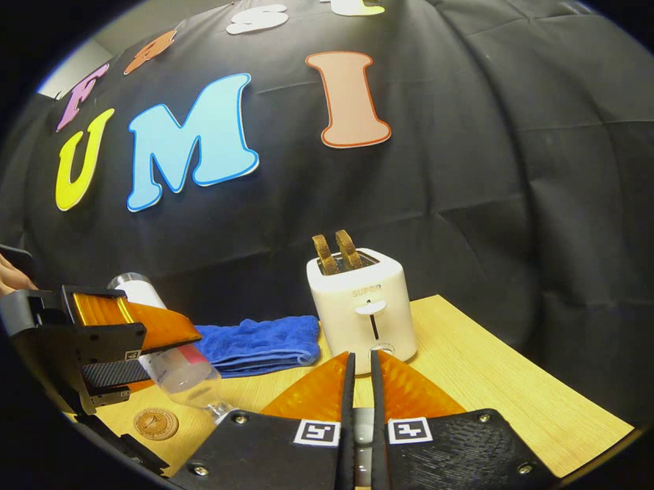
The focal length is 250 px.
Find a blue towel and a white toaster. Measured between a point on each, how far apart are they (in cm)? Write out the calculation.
Blue towel: pixel (249, 350), depth: about 37.7 cm
White toaster: pixel (360, 295), depth: about 28.9 cm
Gap across the image: about 24.1 cm
Depth gap = 37.7 - 28.9 = 8.8 cm
Straight-line distance = sqrt(gap across the image^2 + depth gap^2) = sqrt(24.1^2 + 8.8^2) = 25.7 cm
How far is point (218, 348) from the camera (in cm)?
38.1
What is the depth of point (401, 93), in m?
0.509
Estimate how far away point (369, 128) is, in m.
0.509
